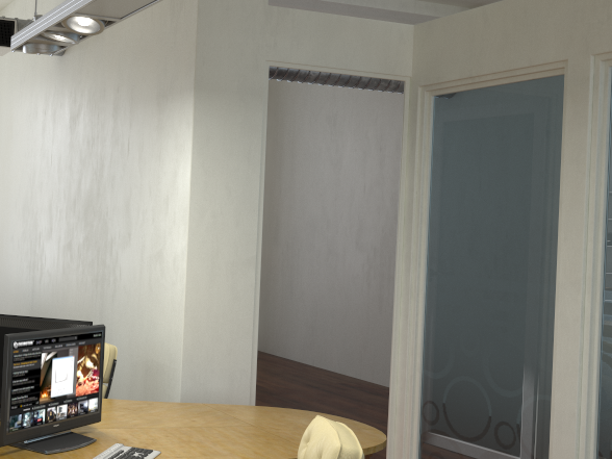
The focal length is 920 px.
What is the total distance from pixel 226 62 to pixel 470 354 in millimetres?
2589

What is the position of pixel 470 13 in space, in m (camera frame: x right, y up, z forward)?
(1.09, 1.49, 6.85)

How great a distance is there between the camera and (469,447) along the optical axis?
6.81 metres

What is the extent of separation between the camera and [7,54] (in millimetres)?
10557

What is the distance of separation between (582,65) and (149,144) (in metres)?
2.87

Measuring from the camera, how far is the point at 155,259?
6.75m

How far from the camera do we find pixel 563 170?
6.16 meters

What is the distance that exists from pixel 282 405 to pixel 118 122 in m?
3.99

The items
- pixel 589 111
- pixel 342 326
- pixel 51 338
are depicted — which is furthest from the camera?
pixel 342 326

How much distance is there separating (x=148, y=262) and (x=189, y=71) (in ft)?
4.81

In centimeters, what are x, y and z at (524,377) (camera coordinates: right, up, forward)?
(132, -93, 645)

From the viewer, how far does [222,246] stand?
6.48 metres

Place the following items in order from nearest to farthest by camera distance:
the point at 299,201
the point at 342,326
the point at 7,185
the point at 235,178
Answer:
the point at 235,178, the point at 7,185, the point at 342,326, the point at 299,201

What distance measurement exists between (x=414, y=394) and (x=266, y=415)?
1.92m

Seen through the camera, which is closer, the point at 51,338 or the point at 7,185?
the point at 51,338

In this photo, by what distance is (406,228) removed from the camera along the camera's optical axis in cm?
731

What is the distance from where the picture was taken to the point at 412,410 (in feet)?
23.7

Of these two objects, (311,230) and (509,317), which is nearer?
(509,317)

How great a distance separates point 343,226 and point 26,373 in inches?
355

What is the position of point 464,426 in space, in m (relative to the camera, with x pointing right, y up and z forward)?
(1.03, -1.34, 6.86)

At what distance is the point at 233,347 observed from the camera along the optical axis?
6547mm

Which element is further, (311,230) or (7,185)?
(311,230)

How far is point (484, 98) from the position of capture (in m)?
6.82
